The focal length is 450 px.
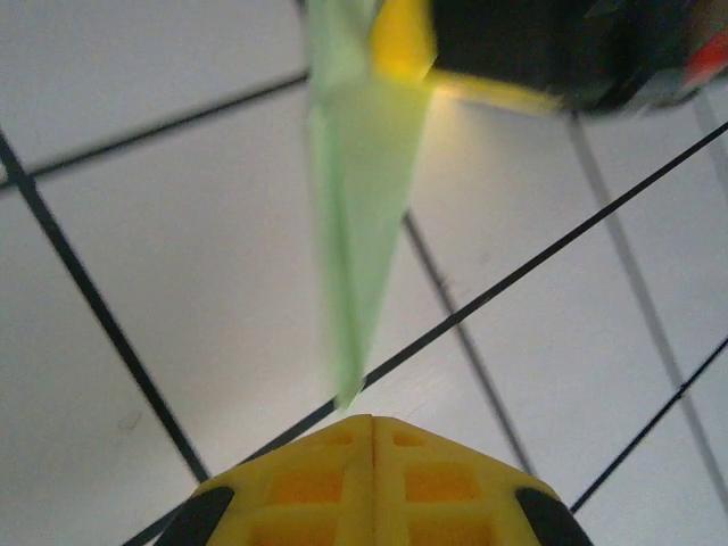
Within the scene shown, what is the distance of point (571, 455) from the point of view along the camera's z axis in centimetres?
18.9

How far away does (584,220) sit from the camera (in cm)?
20.1

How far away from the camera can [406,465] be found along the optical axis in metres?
0.070

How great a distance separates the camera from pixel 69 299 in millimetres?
120

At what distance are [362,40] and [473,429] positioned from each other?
0.489 feet

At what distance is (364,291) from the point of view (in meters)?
0.155

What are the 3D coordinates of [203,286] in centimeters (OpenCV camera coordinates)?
(-4.7, 0.3, 13.4)

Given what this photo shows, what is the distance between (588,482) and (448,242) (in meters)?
0.123

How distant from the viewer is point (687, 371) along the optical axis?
0.739 ft

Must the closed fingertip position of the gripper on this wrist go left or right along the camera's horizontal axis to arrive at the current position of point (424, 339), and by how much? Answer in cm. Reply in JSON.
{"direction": "right", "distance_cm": 2.1}

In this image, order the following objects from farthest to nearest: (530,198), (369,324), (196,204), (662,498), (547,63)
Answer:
(662,498)
(530,198)
(369,324)
(196,204)
(547,63)

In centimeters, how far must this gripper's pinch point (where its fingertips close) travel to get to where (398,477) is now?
2.8

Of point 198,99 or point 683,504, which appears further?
point 683,504

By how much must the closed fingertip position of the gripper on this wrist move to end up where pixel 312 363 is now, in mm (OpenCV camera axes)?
(-17, -6, 52)

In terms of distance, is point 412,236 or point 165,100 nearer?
point 165,100

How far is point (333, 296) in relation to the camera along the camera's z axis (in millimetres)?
150

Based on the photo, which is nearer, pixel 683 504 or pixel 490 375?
pixel 490 375

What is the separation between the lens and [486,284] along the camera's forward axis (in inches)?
6.95

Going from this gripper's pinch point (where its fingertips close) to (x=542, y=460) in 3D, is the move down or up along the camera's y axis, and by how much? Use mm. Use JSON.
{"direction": "down", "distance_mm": 41}

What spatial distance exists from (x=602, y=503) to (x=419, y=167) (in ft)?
0.543

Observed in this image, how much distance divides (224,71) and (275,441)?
0.383ft

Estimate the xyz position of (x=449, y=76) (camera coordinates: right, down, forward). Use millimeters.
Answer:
(25, -56, 127)

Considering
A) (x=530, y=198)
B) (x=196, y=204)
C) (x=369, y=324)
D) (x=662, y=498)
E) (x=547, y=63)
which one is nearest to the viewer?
(x=547, y=63)

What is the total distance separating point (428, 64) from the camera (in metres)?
0.129

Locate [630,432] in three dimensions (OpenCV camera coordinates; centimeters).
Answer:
(12.4, 7.2, 20.5)

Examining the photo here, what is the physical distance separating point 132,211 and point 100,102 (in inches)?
1.23

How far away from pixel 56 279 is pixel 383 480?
104 millimetres
